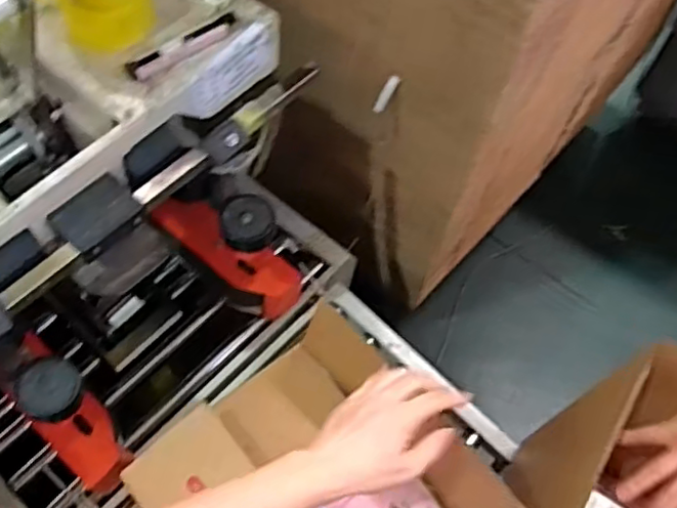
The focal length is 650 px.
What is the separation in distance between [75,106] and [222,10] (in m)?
0.224

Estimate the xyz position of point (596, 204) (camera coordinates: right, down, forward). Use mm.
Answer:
(642, -119, 1787)

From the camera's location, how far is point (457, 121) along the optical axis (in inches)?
40.40

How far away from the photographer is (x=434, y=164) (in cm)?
110.8

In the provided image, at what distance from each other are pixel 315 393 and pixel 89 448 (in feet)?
1.158

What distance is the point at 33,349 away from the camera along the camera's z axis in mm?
774

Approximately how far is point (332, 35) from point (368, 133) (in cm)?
18.6

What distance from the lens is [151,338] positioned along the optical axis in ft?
3.394

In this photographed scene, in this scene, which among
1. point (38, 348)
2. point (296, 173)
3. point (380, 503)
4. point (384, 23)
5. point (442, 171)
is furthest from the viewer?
point (296, 173)

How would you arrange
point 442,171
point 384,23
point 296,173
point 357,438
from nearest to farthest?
point 357,438, point 384,23, point 442,171, point 296,173

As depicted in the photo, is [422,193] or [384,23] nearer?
[384,23]

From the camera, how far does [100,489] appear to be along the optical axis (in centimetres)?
88.9

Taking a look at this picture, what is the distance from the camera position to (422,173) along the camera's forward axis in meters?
1.139

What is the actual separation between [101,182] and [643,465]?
0.666 meters

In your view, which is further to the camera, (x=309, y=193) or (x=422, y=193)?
(x=309, y=193)

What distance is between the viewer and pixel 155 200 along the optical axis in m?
0.760

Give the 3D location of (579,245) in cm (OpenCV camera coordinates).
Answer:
(60.5, -1.5, 179.0)

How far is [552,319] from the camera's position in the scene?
175.7cm

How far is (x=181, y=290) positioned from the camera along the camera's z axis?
3.572 ft

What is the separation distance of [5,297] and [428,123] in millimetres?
681

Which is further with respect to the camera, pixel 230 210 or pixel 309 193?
pixel 309 193

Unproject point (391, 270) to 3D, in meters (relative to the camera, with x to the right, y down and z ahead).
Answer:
(0.107, 0.041, 1.443)

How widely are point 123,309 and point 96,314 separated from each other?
4.5 cm
